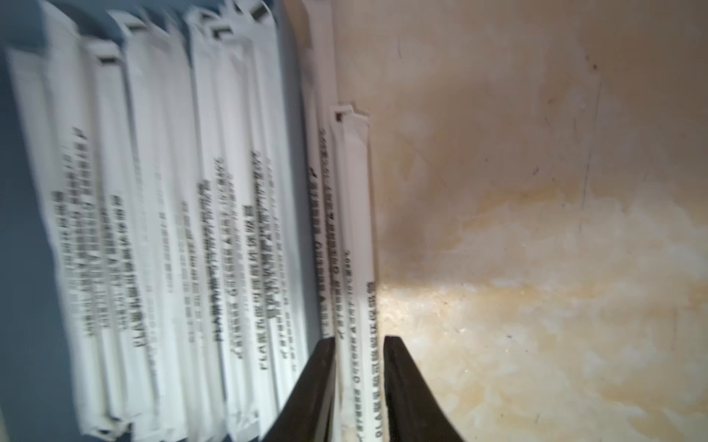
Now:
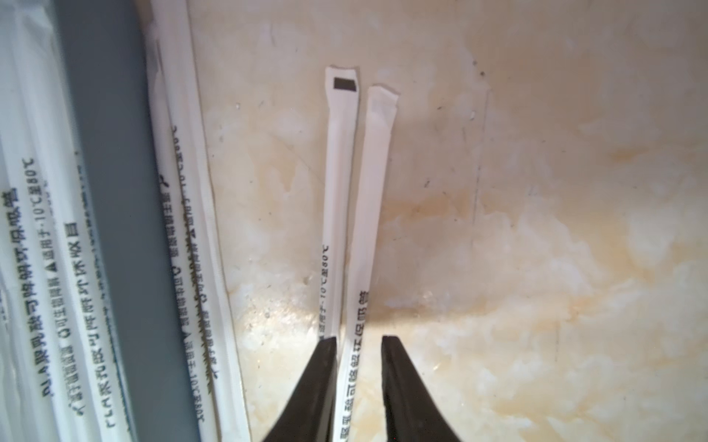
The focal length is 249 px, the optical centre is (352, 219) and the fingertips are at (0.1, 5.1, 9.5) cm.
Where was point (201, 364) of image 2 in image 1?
[331, 325]
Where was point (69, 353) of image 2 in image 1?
[235, 308]
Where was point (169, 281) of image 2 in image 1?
[312, 253]
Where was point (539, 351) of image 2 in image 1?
[653, 337]
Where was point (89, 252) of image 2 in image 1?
[257, 229]
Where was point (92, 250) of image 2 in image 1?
[259, 227]
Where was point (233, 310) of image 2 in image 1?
[358, 281]
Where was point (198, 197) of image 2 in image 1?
[337, 186]
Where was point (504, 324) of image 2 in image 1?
[613, 308]
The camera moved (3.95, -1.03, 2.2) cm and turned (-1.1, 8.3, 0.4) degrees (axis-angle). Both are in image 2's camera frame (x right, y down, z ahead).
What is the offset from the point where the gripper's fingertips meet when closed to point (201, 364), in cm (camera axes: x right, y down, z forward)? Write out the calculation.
In image 1: (331, 325)
Lens distortion: small
With the camera's turn undone = (331, 325) rotated by (1.1, -8.3, -0.4) degrees = (295, 322)
Shift in x = 295 - 201 = 94 px
Pixels from centre = 295 - 352 = -57 px
Depth = (focal length * move right - pixels from centre * move ahead) / shift = (249 * 3.95 - (-57) * 2.2) / 94 = (983.55 - (-125.4)) / 94 = 1108.95 / 94 = 11.8 cm
Right of the camera ≈ -7.2 cm
Down from the camera ≈ 6.5 cm
From the fingertips = (right, down, depth) - fingertips = (-7.2, 6.5, 11.8) - (0.1, 5.1, 9.5) = (-7.3, 1.4, 2.3) cm
Between the fingers? no
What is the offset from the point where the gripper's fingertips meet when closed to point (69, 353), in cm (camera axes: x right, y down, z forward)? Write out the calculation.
In image 1: (235, 308)
Lens distortion: small
With the camera's turn undone = (235, 308) rotated by (1.1, -8.3, -0.4) degrees = (189, 311)
Shift in x = 189 - 69 = 120 px
Pixels from centre = 189 - 352 = -163 px
Depth = (focal length * move right - pixels from centre * move ahead) / shift = (249 * 3.95 - (-163) * 2.2) / 120 = (983.55 - (-358.6)) / 120 = 1342.15 / 120 = 11.2 cm
Right of the camera ≈ -12.8 cm
Down from the camera ≈ 5.7 cm
From the fingertips = (right, down, depth) - fingertips = (-12.8, 5.7, 11.2) - (0.1, 5.1, 9.5) = (-12.9, 0.6, 1.7) cm
Between the fingers? no
